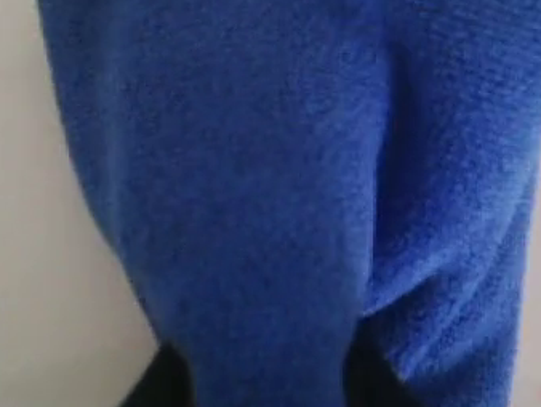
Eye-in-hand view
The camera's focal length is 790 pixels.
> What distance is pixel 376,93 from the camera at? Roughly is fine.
It's about 10 centimeters away.
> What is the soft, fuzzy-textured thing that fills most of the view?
It looks like a piece of blue cloth, perhaps a towel.
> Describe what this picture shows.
A close-up, slightly blurry view of folded blue fabric against a pale background, with dark gripper tips at the bottom edge.
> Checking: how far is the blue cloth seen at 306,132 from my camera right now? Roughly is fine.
That's 9 centimeters.
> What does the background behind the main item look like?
A plain, pale off-white surface.
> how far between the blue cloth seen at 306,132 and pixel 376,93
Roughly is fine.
Roughly 1 centimeter.
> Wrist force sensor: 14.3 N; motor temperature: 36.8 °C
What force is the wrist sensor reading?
14.3 N
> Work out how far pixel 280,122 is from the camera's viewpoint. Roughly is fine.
Roughly 9 centimeters.
